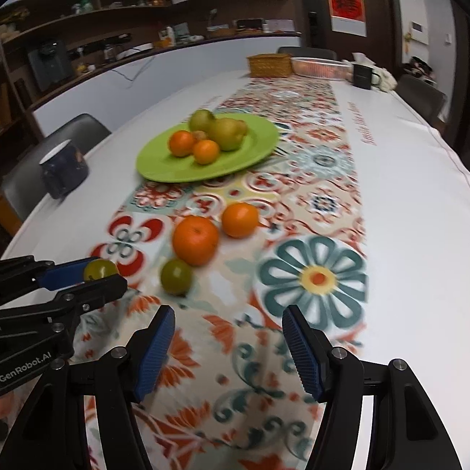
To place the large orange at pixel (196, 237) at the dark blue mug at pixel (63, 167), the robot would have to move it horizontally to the left in the image.
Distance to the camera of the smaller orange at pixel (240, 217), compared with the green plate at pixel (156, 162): closer.
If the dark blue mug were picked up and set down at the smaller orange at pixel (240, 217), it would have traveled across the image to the right.
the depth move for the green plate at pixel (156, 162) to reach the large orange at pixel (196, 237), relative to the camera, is closer
